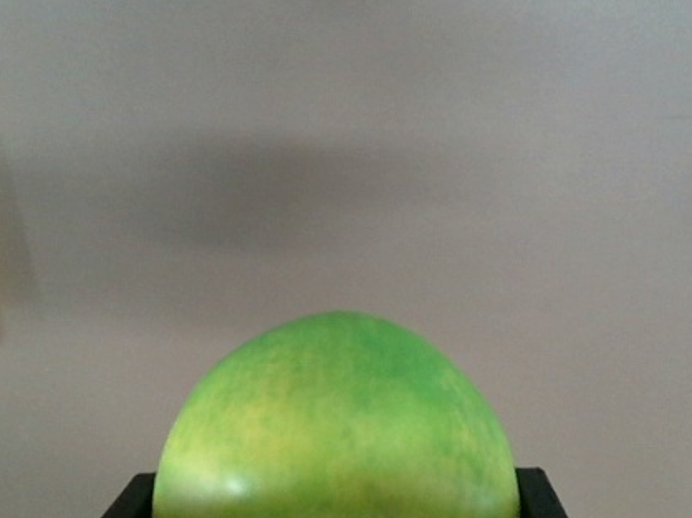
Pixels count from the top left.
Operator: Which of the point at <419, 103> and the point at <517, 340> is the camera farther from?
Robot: point at <517, 340>
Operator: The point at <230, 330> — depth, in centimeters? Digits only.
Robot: 49.6
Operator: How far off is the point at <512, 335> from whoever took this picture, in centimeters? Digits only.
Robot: 45.7
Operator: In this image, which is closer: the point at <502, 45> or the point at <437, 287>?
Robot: point at <502, 45>
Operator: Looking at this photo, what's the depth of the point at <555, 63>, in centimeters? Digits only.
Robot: 36.4
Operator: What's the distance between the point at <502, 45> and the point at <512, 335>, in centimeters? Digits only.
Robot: 20.4
